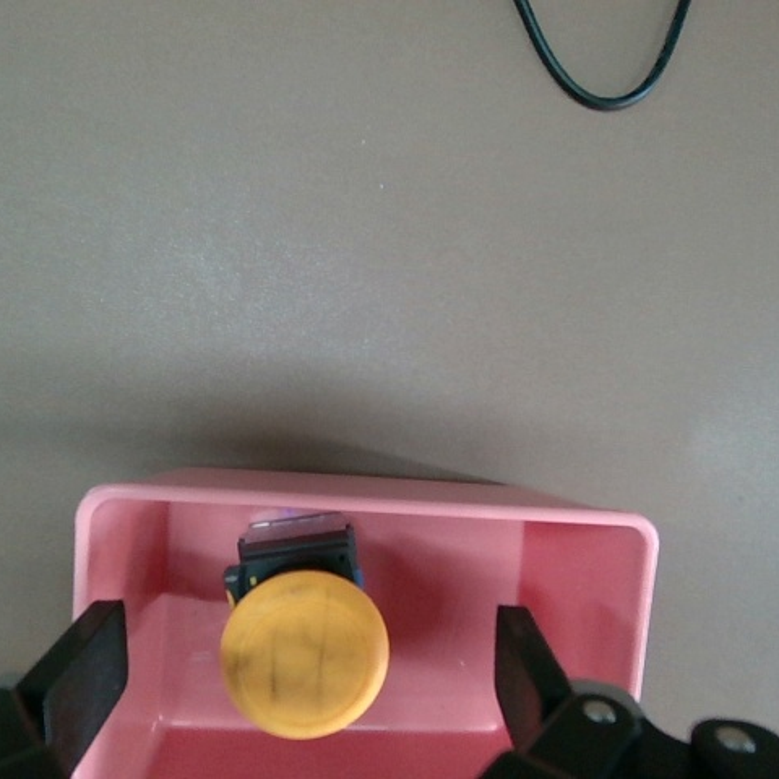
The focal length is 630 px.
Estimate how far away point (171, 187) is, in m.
0.211
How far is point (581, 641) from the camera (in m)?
0.189
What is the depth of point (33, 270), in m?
0.207
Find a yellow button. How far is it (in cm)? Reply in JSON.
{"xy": [305, 645], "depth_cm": 14.1}
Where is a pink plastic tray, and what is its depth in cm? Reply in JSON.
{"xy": [448, 550], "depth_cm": 22.6}
